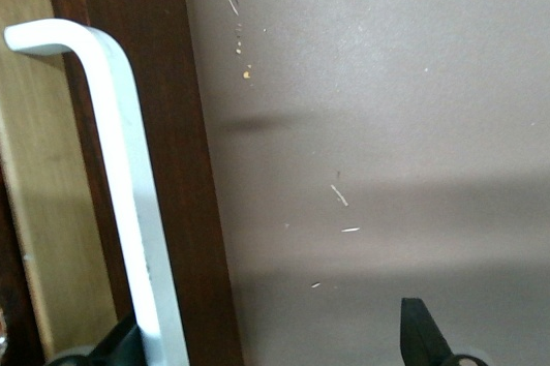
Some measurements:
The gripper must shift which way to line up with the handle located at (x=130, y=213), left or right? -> left
